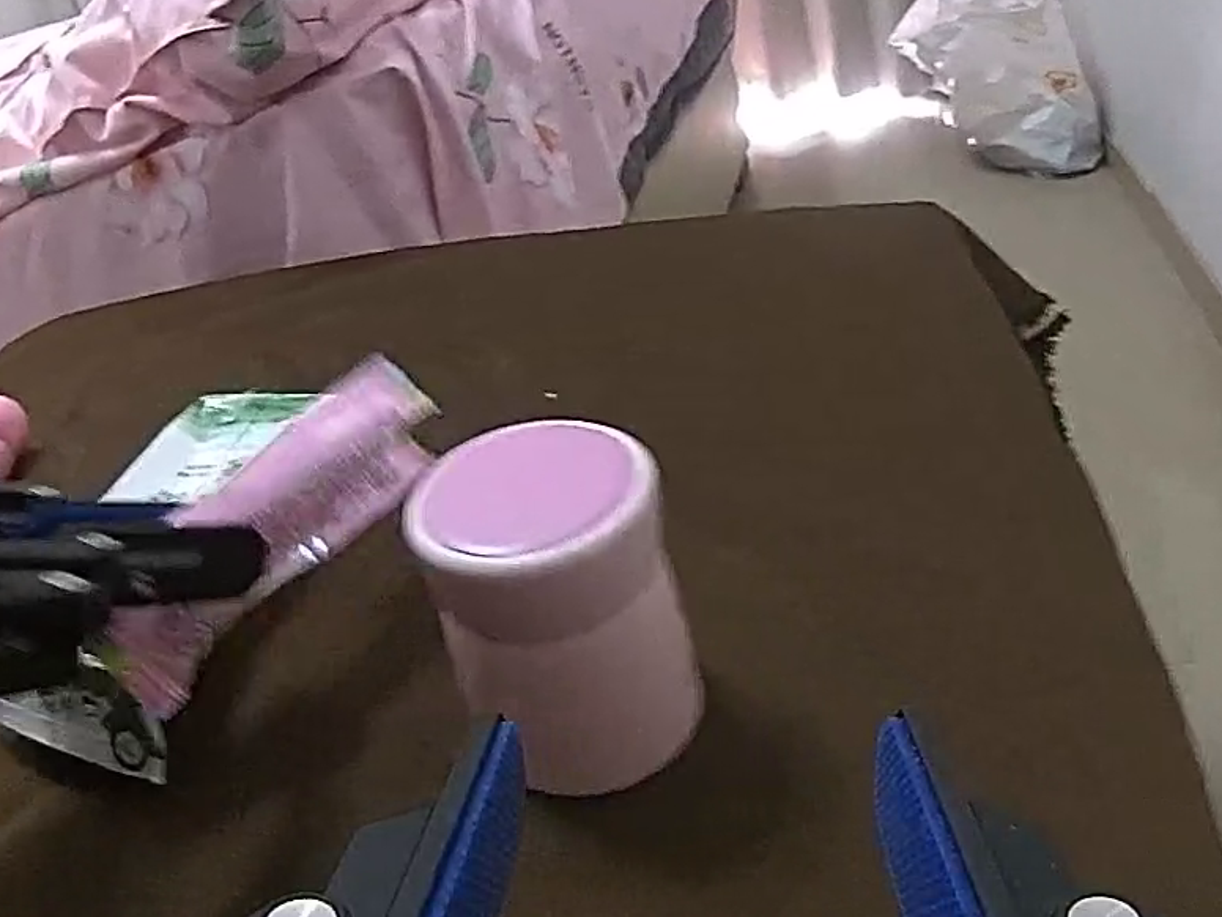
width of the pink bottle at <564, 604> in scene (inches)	1.9
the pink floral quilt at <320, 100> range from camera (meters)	0.539
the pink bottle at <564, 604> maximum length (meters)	0.082
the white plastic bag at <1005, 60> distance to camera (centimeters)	160.1
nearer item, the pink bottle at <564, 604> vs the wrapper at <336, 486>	pink bottle
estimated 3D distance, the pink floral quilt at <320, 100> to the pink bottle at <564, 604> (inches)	19.4
